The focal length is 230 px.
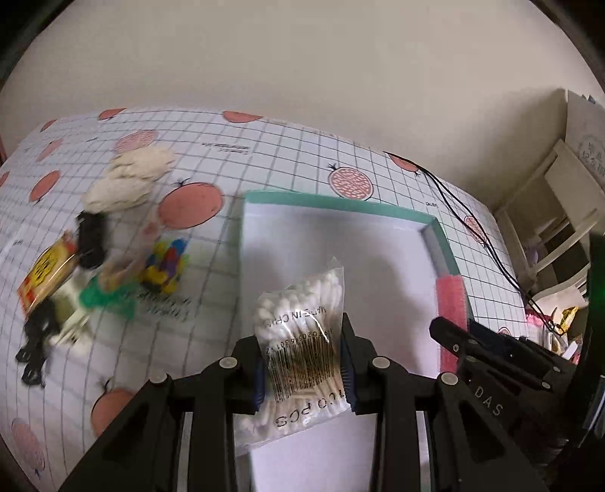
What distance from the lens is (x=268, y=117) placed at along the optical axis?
1.102 feet

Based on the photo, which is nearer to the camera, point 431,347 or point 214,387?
point 214,387

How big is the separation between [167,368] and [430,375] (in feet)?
0.76

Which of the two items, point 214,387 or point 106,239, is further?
point 106,239

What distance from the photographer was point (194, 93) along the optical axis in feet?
0.96

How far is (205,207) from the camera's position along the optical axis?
8.48 inches

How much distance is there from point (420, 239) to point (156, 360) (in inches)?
12.09

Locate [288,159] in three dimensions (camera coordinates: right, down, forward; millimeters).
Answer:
(-17, -130, 281)

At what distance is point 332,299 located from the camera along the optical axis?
0.11 metres

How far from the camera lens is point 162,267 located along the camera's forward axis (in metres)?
0.14

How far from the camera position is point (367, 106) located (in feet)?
1.08

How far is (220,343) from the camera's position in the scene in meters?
0.16

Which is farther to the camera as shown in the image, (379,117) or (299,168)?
(379,117)

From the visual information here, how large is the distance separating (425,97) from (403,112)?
55 millimetres

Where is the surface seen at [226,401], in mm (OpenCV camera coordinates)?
(-24, 45, 62)

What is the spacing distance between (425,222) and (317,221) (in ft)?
0.46

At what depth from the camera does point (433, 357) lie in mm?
191
